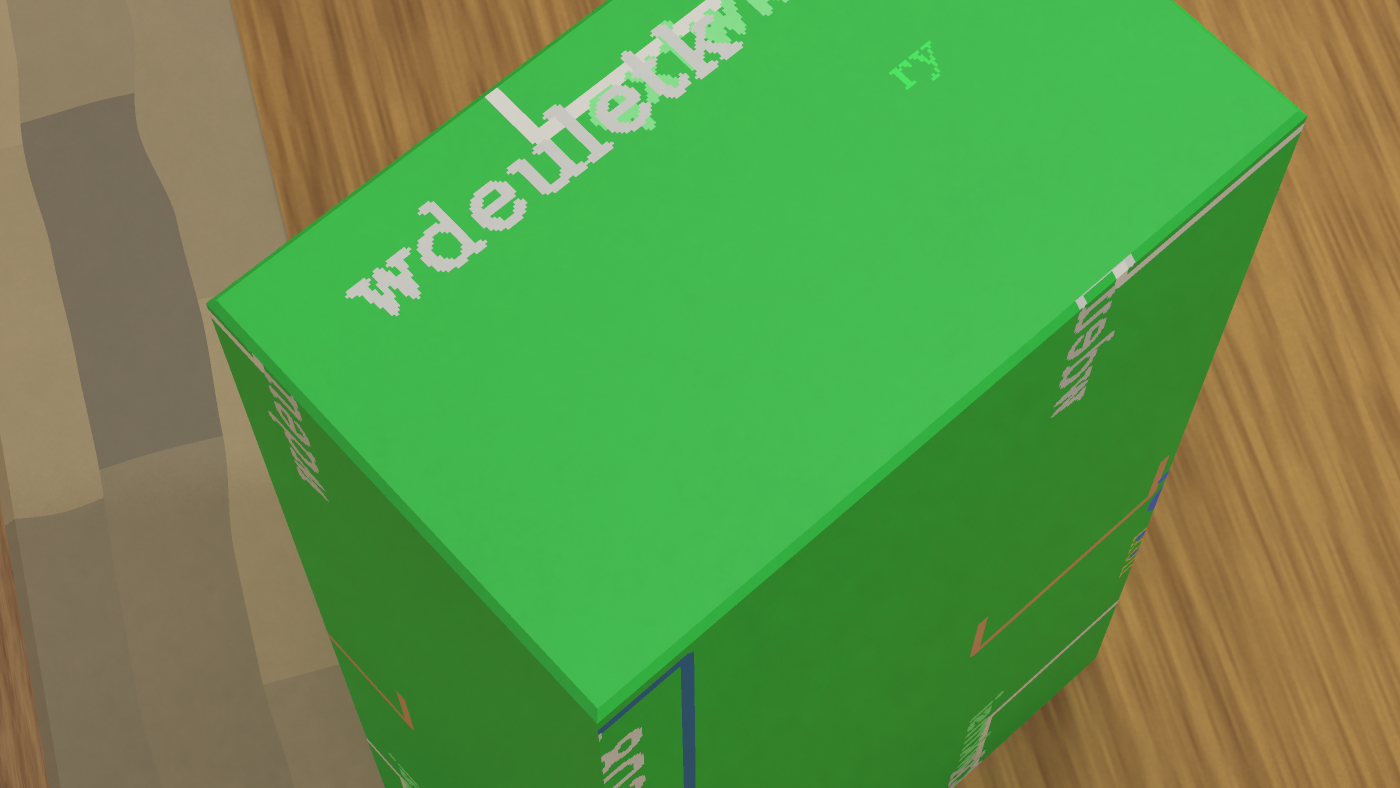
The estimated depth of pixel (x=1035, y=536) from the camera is 0.314 meters.
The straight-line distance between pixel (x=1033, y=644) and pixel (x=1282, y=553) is 0.070 meters.
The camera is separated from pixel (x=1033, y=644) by 0.363 meters.
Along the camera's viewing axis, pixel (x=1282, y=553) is 0.416 meters out.
